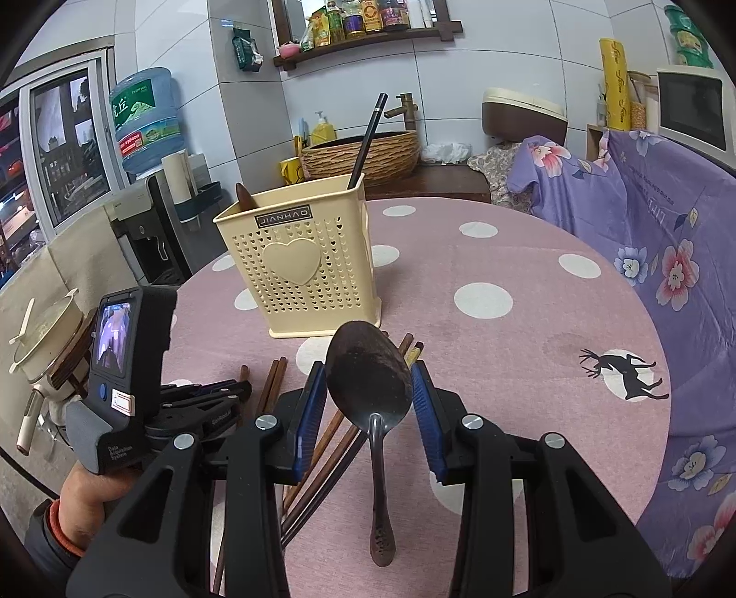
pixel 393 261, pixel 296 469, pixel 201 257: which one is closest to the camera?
pixel 296 469

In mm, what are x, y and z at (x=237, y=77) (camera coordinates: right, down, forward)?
(-475, -797, 709)

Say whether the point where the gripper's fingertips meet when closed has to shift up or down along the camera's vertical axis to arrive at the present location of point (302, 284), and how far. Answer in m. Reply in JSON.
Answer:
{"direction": "up", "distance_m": 0.049}

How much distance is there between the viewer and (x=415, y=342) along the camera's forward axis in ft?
0.921

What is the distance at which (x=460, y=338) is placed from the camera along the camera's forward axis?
27.3 centimetres

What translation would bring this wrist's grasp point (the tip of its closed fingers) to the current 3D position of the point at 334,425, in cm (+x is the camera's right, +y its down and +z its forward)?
(-2.9, 6.8, 8.4)

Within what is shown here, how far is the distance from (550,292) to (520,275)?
0.170ft

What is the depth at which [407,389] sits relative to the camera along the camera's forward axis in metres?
0.107

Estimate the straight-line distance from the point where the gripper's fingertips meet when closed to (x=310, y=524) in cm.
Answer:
13.2

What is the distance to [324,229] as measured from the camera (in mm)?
231

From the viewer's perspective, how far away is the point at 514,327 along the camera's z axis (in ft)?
0.882

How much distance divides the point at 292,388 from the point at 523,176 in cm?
64.1

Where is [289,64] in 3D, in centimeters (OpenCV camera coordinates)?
(-33.4, -97.9, 85.8)

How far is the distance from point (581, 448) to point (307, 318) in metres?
0.292

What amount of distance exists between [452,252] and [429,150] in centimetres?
73.5

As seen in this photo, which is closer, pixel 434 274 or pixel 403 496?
pixel 403 496

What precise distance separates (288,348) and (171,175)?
76.2 cm

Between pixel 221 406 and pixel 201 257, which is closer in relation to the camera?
pixel 221 406

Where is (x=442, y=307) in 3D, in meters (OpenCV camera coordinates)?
(0.084, 0.012, 0.317)

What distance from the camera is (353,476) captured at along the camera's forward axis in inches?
7.02

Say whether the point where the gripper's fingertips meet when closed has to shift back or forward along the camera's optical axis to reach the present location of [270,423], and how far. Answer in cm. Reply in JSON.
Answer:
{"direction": "back", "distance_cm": 5.6}

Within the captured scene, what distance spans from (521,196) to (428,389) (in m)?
0.654

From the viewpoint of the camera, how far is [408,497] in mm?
158

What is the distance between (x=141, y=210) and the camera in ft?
2.246

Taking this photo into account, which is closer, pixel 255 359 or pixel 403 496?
pixel 403 496

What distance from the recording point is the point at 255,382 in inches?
10.55

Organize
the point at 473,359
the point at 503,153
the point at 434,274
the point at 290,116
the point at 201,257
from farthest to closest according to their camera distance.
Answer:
the point at 290,116, the point at 201,257, the point at 503,153, the point at 434,274, the point at 473,359
